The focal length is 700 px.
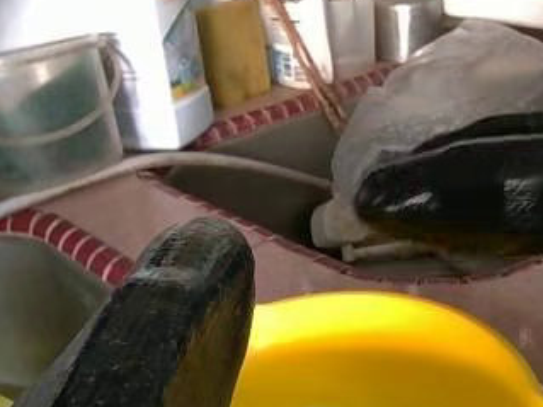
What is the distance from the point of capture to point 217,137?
23.42 inches

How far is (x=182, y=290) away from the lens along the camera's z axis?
7.9 cm

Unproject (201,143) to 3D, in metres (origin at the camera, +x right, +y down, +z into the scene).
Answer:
(-0.056, -0.050, 0.584)

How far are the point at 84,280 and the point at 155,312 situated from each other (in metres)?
0.36

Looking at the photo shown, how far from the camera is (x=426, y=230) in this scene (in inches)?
6.85

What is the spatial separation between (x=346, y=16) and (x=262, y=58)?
9.7 centimetres

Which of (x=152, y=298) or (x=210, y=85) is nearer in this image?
(x=152, y=298)

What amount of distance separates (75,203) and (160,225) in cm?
8.0

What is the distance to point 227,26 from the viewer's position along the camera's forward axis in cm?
63.6

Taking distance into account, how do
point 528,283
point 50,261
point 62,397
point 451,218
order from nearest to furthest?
point 62,397 < point 451,218 < point 528,283 < point 50,261

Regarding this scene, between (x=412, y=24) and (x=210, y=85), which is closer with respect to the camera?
(x=210, y=85)

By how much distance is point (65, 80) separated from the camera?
472 mm

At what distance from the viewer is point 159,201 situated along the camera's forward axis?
1.540ft

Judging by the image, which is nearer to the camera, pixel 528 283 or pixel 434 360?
pixel 434 360

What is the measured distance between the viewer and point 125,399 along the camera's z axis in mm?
64

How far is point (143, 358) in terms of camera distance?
0.07 metres

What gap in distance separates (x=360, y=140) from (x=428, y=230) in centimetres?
44.0

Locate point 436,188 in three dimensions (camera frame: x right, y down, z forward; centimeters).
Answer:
(4.1, -0.4, 16.8)

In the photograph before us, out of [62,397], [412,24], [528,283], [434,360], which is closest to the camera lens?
[62,397]

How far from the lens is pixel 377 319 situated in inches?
8.97

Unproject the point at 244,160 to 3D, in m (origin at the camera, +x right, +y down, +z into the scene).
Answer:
(-0.021, -0.036, 0.584)

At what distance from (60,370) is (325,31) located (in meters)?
0.63

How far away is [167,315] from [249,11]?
0.61 metres
